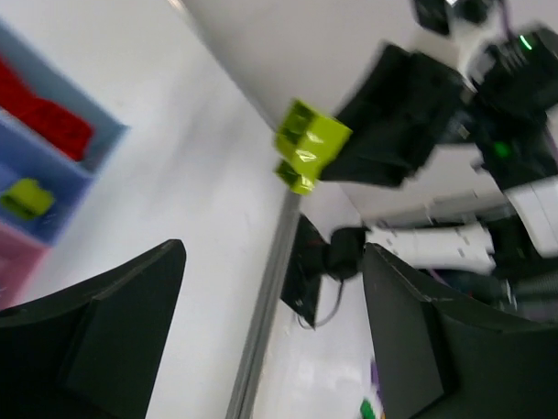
Q1. What depth does the camera see the spot at (275, 364) at in cm? Leave out the unit.
A1. 57.9

Q2. What depth does the camera see the spot at (171, 231) at in cm? Leave out the unit.
A2. 48.3

Q3. What depth does the camera see the spot at (325, 172) at in cm? Leave out the unit.
A3. 29.0

Q4. What depth does the camera see the spot at (388, 81) at in cm? Leave out the unit.
A4. 31.2

Q5. What depth does the camera see the spot at (533, 37) at in cm? Leave out the unit.
A5. 28.5

Q6. What depth does the camera see the spot at (218, 387) at in cm? Leave out the unit.
A6. 48.4

Q7. Roughly how far is the spot at (218, 387) from the spot at (325, 172) in the actual scene in cm? Leave out the unit.
A7. 35.3

